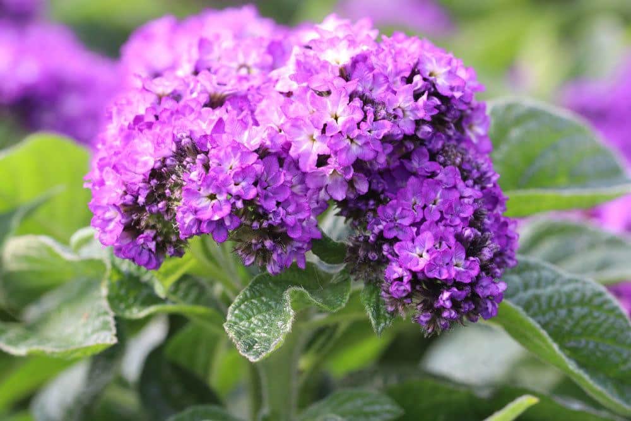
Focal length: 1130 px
Can you tell how far the green leaf located at (276, 306) is from the camera, in centimeters? Round it. Number only.
=> 21
Measure the straight-line distance from the surface at (240, 23) to the surface at (282, 228). (in centimeters) Round it. Number only.
=> 8
Depth reading at the surface at (150, 183), in centimeters? Round it. Number only.
=> 21
What's the z-distance of the surface at (370, 67) from the camera, in centimeters? Round it. Number only.
=> 22
